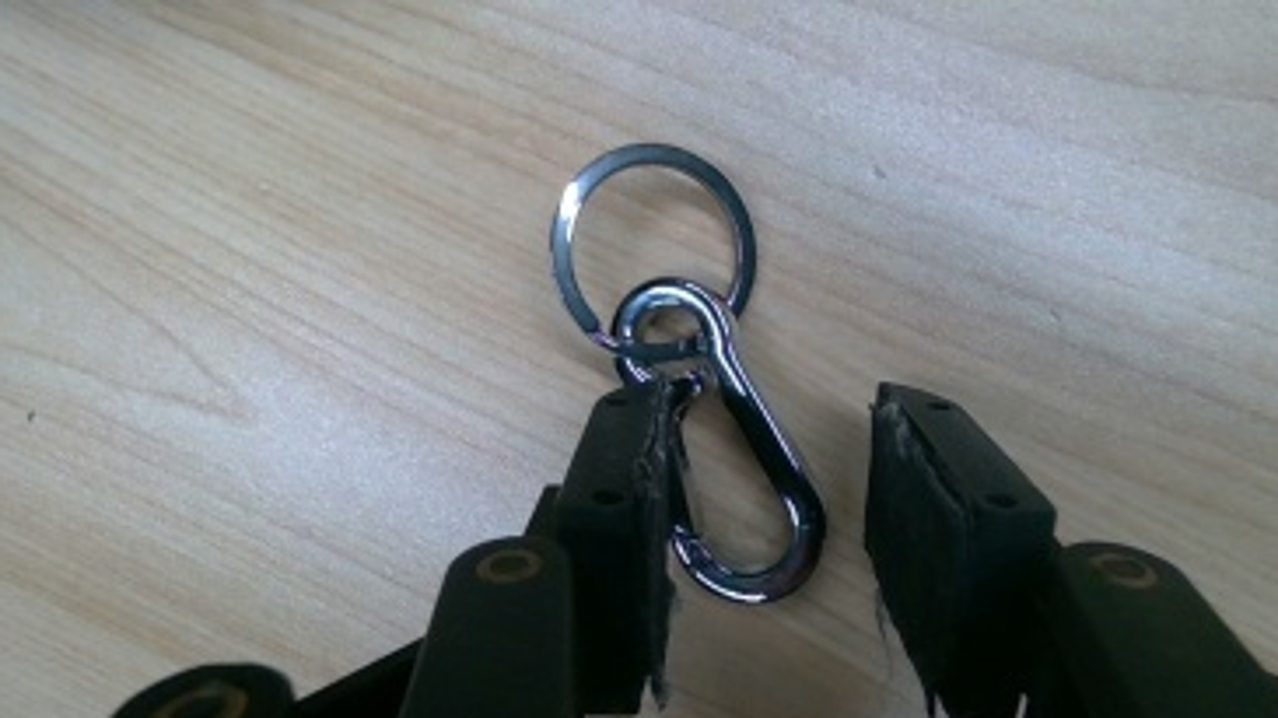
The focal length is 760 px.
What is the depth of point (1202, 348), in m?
0.110
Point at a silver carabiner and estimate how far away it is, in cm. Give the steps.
Pixel: (754, 586)
Edge pixels: (664, 276), (772, 599)
Size in pixels = sqrt((772 - 664)**2 + (599 - 276)**2) = 341 px
True size ~ 5.0 cm
Distance = focal length * true size / size in pixels = 760 * 5.0 / 341 = 11.1 cm
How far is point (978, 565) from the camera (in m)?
0.071
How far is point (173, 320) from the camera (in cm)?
11.7
